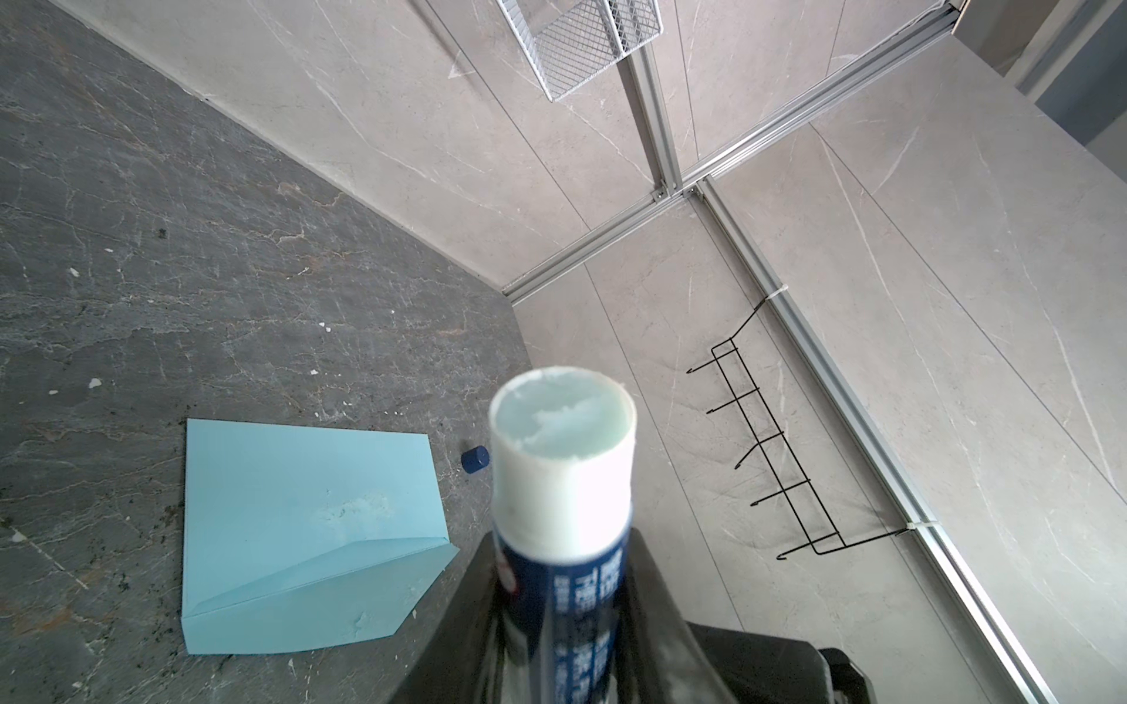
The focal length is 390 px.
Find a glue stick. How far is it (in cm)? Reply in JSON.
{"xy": [546, 514], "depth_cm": 5.8}
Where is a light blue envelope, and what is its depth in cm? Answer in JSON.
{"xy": [319, 548], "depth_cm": 28.9}
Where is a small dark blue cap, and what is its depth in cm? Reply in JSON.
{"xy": [475, 458], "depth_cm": 47.8}
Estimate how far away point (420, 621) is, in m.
0.340
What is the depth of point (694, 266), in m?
0.790
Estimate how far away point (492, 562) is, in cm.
8.2
